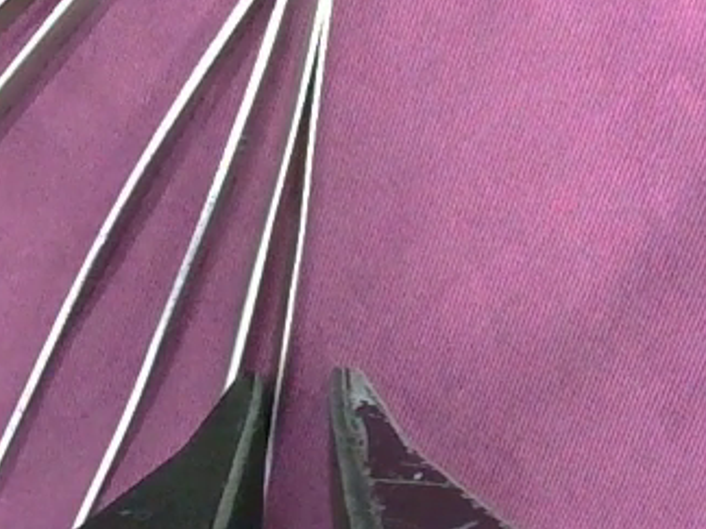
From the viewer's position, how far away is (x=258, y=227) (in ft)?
0.49

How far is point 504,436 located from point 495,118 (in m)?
0.05

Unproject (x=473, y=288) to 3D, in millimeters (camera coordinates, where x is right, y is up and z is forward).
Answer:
(18, -4, 147)

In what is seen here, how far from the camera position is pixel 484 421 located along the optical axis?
5.91 inches

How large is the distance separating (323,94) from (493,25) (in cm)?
2.7

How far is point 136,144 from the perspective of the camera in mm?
148

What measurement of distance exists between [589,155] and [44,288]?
8.9cm

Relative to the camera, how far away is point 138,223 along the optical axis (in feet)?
0.49

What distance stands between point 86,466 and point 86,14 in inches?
2.92

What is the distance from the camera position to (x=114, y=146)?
5.84 inches

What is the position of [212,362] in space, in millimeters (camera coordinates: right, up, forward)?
(-23, -16, 151)

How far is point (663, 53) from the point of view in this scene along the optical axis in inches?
5.56

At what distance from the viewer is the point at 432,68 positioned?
14.4 cm

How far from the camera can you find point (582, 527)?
0.495 ft

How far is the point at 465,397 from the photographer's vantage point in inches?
5.89

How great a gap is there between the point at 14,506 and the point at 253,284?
57 millimetres

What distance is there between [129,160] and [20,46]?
0.083 ft

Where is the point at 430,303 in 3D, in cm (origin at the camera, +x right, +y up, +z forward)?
(1.2, -0.6, 14.8)
